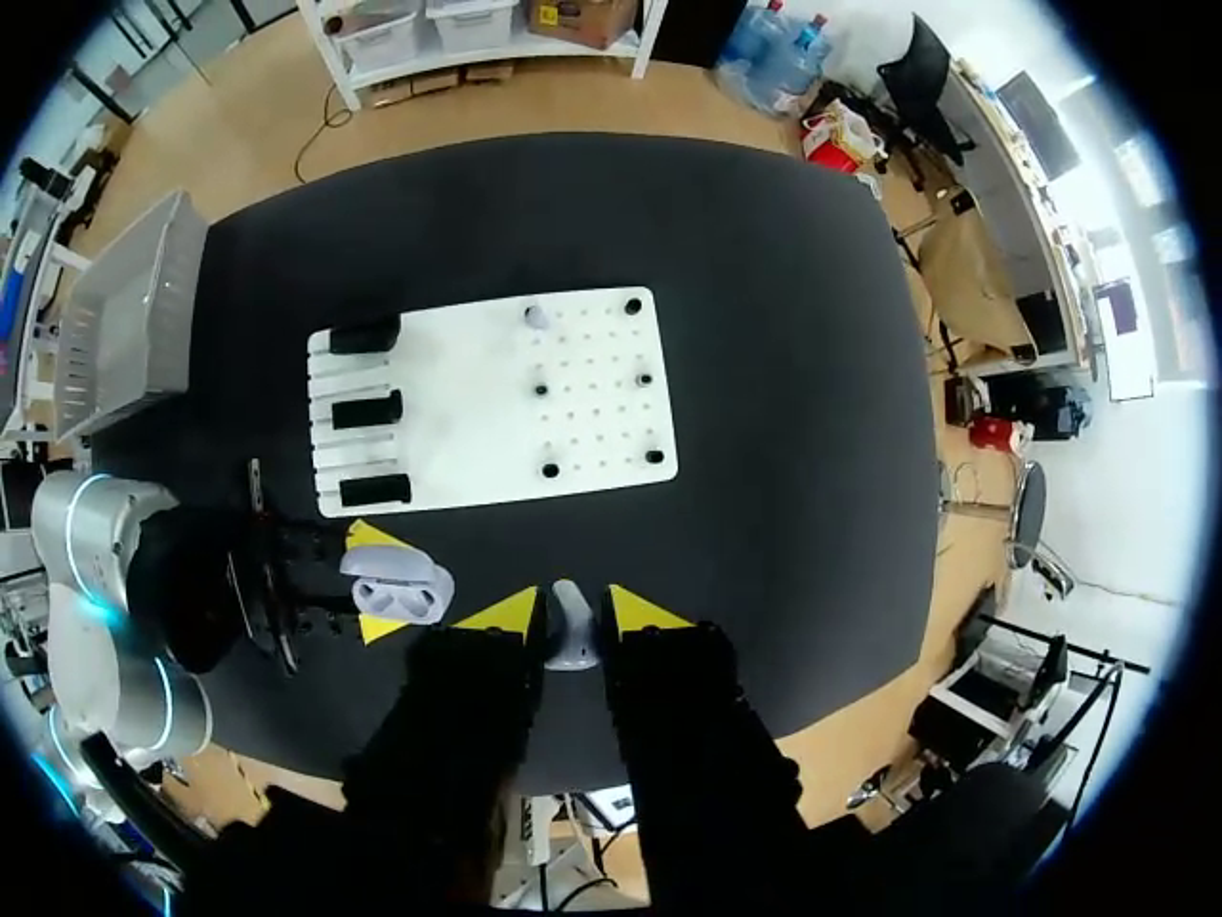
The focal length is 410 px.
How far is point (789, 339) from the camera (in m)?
0.33
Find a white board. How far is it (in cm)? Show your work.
Pixel: (478, 440)
Endpoints: (478, 303), (499, 501)
Size in the image = √((499 - 478)² + (501 - 303)²) = 199 px
Real size ≈ 15.5 cm
Distance from the camera = focal length × real size / size in the image = 410 × 15.5 / 199 = 31.9 cm
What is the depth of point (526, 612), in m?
0.09
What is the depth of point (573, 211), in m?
0.31
